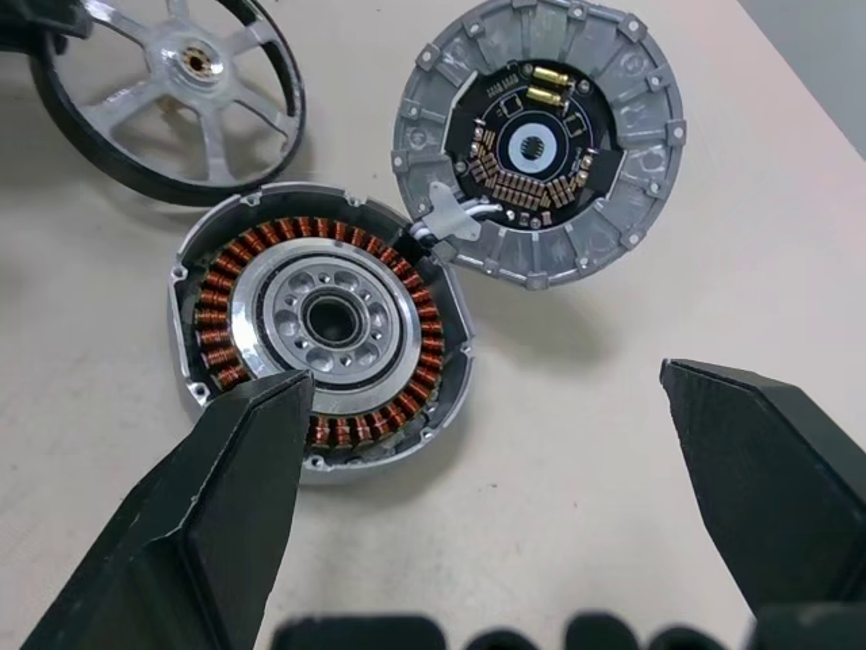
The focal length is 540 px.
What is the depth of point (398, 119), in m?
0.173
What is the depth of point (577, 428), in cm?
20.9
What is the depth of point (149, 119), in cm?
18.1
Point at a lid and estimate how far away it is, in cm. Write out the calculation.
Position in the image: (539, 129)
Edges: (399, 106), (675, 175)
Size in the image = √((675 - 399)² + (175 - 106)²) = 284 px
Real size ≈ 9.0 cm
Distance from the camera = focal length × real size / size in the image = 540 × 9.0 / 284 = 17.1 cm
